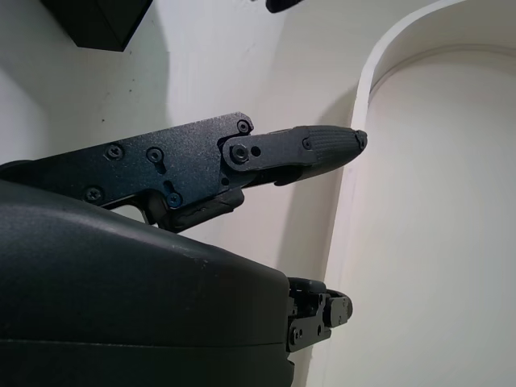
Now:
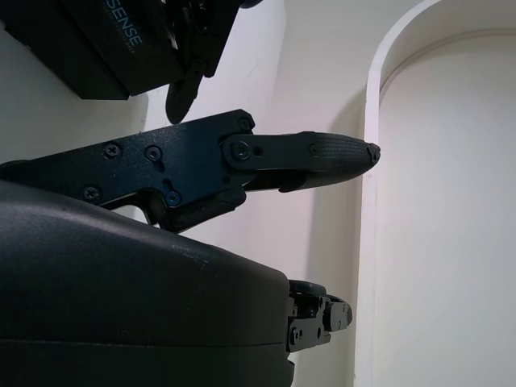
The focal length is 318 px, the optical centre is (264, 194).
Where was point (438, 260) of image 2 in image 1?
[404, 258]
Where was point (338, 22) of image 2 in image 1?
[339, 16]
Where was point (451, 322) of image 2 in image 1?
[408, 316]
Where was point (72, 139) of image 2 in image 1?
[64, 86]
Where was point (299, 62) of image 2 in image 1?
[296, 51]
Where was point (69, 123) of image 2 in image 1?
[64, 70]
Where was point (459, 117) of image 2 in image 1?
[442, 125]
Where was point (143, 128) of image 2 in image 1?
[135, 88]
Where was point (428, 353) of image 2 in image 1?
[383, 343]
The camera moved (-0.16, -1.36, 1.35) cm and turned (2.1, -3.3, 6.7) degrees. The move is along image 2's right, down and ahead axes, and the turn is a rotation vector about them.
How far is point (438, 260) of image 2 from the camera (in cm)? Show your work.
Match in image 1: (404, 258)
Lens distortion: small
Without the rotation = (404, 258) rotated by (-2.1, 3.3, -6.7) degrees = (435, 254)
Parallax in y = 254 − 260 = -6 px, too small to triangulate
Depth by eye ≈ 83.8 cm
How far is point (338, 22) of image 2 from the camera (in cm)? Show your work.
Match in image 1: (339, 16)
Lens distortion: small
Without the rotation = (339, 16) rotated by (-2.1, 3.3, -6.7) degrees = (336, 20)
Parallax in x = 336 − 338 = -2 px, too small to triangulate
Depth by eye ≈ 123.3 cm
